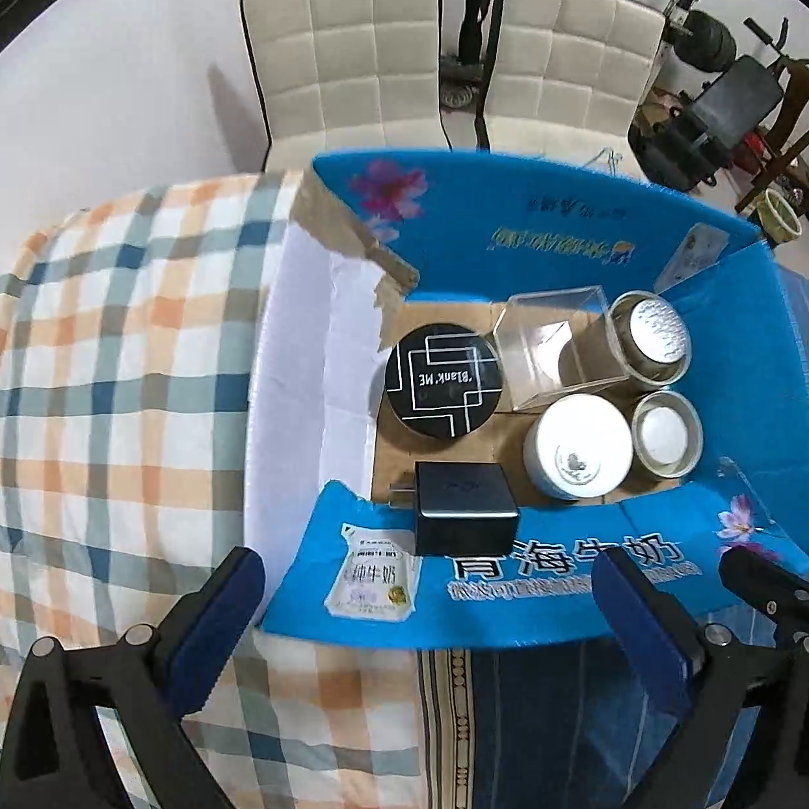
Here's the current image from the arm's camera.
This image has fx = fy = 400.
Q: Quick check: width of the small black box @ (x=468, y=514), in m? Digits only.
A: 0.053
Q: How far is the small black box @ (x=468, y=514) from me, looking through this camera, in m? Digits only.
A: 0.201
